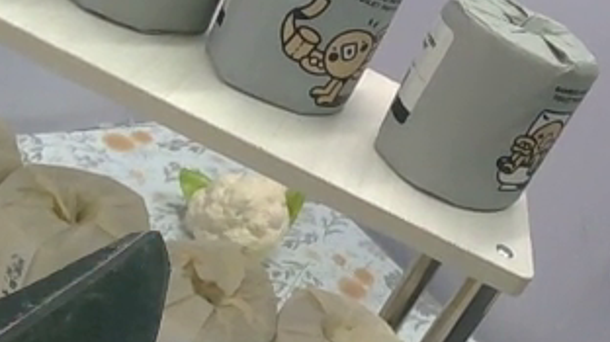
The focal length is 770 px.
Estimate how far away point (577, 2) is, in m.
0.929
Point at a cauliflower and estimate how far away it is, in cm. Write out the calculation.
Pixel: (239, 210)
Edges: (192, 195), (286, 229)
Size in pixels = sqrt((286 - 192)^2 + (229 - 195)^2) = 100 px
True size ≈ 11.6 cm
Distance = focal length * true size / size in pixels = 770 * 11.6 / 100 = 89.3 cm
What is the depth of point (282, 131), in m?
0.456
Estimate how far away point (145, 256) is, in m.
0.139
